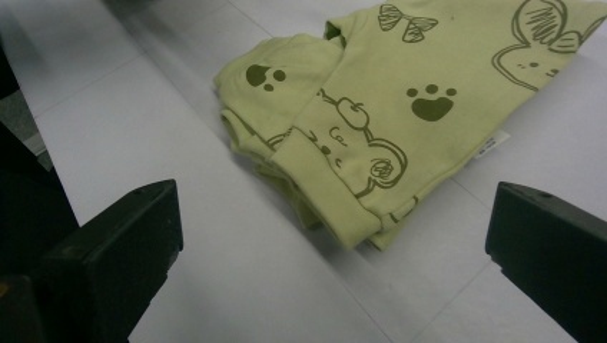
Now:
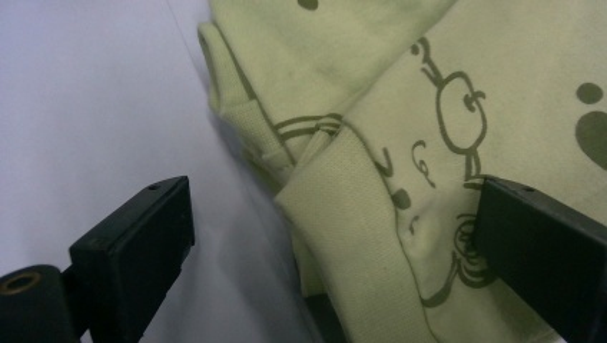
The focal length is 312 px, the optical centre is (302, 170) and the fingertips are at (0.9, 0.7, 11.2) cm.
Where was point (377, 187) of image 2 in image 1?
[312, 147]
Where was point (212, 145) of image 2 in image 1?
[236, 172]
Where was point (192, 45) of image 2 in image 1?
[213, 125]
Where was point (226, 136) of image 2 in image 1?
[243, 165]
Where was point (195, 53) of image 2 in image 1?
[217, 129]
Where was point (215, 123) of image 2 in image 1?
[236, 160]
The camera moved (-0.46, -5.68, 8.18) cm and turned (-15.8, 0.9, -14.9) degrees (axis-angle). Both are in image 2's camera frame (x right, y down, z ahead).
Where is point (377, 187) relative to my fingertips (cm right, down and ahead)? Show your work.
Match in image 1: (312, 147)
Lens distortion: small
With the camera's turn undone = (312, 147) rotated by (15.8, -0.9, 14.9) degrees = (325, 60)
Disparity in y = 60 - 187 = -127 px
Pixels from centre = 60 - 170 = -110 px
Depth = (focal length * move down - pixels from centre * move ahead) / disparity = (312 * (-5.68) - (-110) * 8.18) / (-127) = (-1772.16 - (-899.8)) / (-127) = -872.36 / (-127) = 6.9 cm
Right of the camera = (x - centre x) * depth / focal length = (377 - 302) * 6.9 / 312 = 1.7 cm
Down from the camera = (y - centre y) * depth / focal length = (187 - 170) * 6.9 / 312 = 0.4 cm
From the fingertips = (right, down, depth) - fingertips = (1.7, 0.4, 6.9) - (0.9, 0.7, 11.2) = (0.8, -0.3, -4.3) cm
If I closed now, would that point be between the fingertips? maybe
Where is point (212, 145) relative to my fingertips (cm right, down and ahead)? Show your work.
Match in image 1: (236, 172)
Lens distortion: small
With the camera's turn undone = (236, 172) rotated by (15.8, -0.9, 14.9) degrees = (241, 66)
Disparity in y = 66 - 145 = -79 px
Pixels from centre = 66 - 170 = -104 px
Depth = (focal length * move down - pixels from centre * move ahead) / disparity = (312 * (-5.68) - (-104) * 8.18) / (-79) = (-1772.16 - (-850.72)) / (-79) = -921.44 / (-79) = 11.7 cm
Right of the camera = (x - centre x) * depth / focal length = (212 - 302) * 11.7 / 312 = -3.4 cm
Down from the camera = (y - centre y) * depth / focal length = (145 - 170) * 11.7 / 312 = -0.9 cm
From the fingertips = (right, down, depth) - fingertips = (-3.4, -0.9, 11.7) - (0.9, 0.7, 11.2) = (-4.3, -1.6, 0.5) cm
If I closed now, would that point be between the fingertips? maybe
